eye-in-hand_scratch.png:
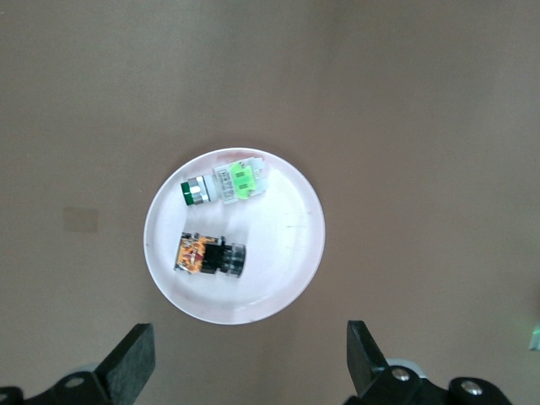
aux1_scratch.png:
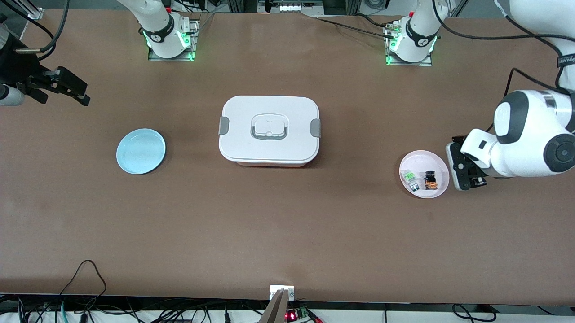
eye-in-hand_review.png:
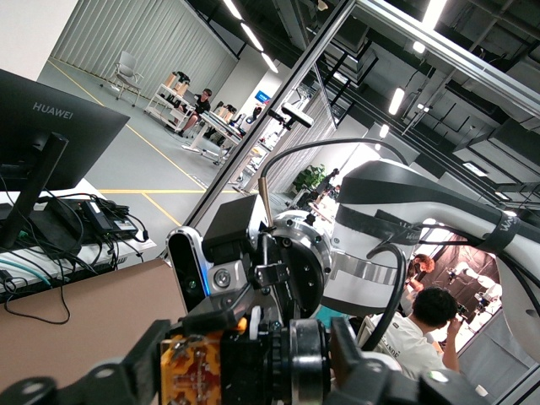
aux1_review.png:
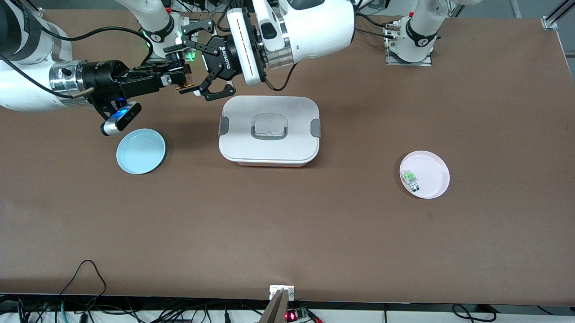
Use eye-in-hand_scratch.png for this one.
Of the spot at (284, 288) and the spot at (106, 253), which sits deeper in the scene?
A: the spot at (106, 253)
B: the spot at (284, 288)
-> B
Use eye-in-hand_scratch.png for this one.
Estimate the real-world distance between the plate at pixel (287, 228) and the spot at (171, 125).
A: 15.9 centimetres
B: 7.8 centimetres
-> A
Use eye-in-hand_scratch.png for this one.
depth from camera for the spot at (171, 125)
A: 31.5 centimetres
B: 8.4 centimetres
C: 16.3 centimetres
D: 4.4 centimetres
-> A
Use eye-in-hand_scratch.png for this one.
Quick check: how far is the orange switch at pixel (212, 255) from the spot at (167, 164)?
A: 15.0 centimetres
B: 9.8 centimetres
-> B
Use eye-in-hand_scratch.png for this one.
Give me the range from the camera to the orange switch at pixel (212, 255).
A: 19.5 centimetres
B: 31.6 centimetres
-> B
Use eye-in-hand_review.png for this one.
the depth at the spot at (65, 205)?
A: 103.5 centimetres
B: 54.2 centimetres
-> A
